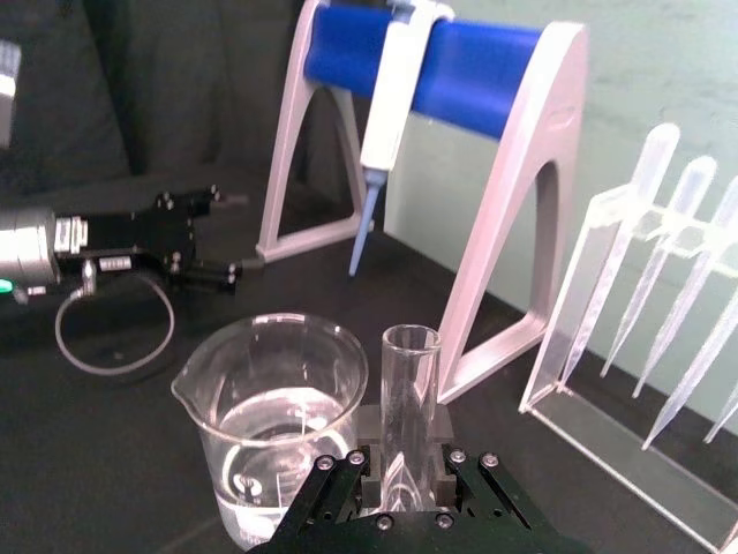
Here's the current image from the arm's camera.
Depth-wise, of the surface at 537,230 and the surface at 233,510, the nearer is the surface at 233,510.
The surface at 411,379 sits 14 centimeters from the camera.
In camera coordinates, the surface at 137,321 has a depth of 44 centimeters.
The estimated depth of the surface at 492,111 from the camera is 31 centimeters.
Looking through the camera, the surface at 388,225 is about 108 centimeters away.
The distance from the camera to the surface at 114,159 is 70 centimeters.
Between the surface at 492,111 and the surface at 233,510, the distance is 29 centimeters.
